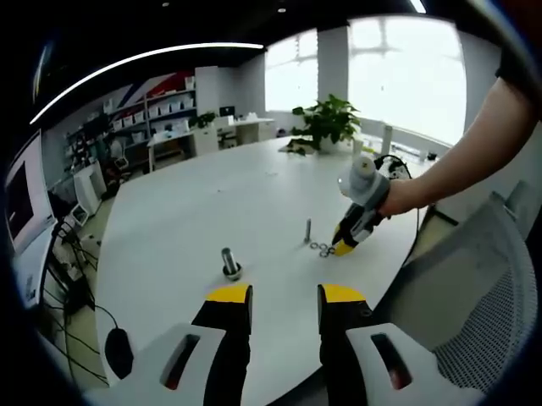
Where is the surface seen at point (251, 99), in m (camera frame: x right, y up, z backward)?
(-0.862, 2.979, -4.307)

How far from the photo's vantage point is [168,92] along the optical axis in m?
3.442

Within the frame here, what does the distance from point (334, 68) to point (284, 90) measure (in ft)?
4.875

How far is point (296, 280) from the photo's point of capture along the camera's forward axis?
1.022ft

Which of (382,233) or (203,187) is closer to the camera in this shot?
(382,233)

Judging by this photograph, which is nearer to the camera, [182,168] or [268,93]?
[182,168]

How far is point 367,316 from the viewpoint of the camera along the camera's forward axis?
0.215ft

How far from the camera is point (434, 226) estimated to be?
4.179 ft

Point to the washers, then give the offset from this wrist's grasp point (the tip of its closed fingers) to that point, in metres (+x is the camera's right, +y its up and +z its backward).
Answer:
(323,249), offset (0.092, -0.043, -0.254)

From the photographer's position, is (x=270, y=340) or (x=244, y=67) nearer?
(x=270, y=340)

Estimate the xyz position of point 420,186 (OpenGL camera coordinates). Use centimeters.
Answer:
(22.5, 3.3, -22.7)

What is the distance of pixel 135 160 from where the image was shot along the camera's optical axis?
3.626 metres

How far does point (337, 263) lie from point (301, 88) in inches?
143.71

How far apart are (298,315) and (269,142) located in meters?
1.245

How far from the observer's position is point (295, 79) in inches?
118.77

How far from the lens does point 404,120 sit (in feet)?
5.888

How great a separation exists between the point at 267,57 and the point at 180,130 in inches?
109.60

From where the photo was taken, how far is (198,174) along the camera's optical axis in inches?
30.68
